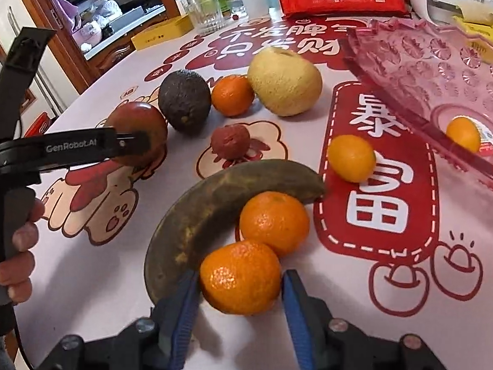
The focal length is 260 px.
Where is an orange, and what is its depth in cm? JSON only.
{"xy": [240, 276], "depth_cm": 9.8}
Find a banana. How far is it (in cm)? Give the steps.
Location: (210, 207)
Edges: (144, 264), (300, 163)
Span in pixels = sqrt((300 - 144)**2 + (264 - 163)**2) = 186 px
Physical span ~ 11.8 cm
Depth = focal length * physical span / span in pixels = 260 * 11.8 / 186 = 16.5 cm
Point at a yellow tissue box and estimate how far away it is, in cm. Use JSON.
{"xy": [177, 27], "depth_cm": 54.9}
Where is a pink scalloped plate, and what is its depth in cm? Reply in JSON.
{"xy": [433, 76], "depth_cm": 19.2}
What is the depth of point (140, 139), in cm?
20.5
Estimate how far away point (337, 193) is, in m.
0.170
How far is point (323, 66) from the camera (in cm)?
27.9
